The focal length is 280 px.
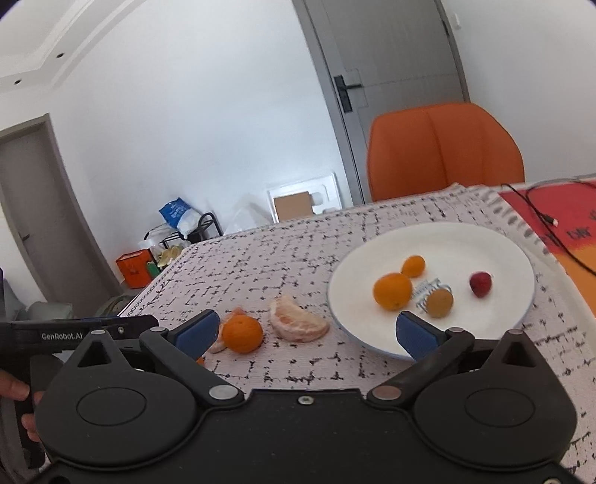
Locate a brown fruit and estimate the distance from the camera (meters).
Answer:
[440,302], 0.226 meters

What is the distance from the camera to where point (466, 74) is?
121.0cm

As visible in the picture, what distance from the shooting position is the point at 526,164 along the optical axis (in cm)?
92.0

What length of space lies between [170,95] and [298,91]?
3.088ft

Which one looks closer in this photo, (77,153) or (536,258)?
(536,258)

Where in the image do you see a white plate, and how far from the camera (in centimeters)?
(484, 238), 26.8 centimeters

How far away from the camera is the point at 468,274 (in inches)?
10.32

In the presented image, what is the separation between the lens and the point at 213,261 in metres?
0.518

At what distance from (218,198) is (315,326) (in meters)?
1.864

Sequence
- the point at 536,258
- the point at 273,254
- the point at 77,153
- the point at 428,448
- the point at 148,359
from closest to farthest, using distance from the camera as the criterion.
the point at 428,448 → the point at 148,359 → the point at 536,258 → the point at 273,254 → the point at 77,153

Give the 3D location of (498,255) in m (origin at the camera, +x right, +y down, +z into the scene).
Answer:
(0.203, 0.011, 0.244)

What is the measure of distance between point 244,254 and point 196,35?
1.820 metres

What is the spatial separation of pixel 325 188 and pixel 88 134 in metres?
2.237

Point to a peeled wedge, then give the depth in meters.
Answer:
[298, 320], 0.276 meters

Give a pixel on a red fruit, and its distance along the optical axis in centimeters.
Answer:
(481, 284), 22.7 centimeters

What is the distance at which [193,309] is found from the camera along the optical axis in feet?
1.215

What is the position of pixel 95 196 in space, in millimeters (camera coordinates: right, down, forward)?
(-2065, -483, 2126)

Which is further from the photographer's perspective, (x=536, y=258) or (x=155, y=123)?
(x=155, y=123)

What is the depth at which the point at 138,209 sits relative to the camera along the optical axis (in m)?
2.105

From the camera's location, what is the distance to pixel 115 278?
7.780 feet

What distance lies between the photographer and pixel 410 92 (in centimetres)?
139.1
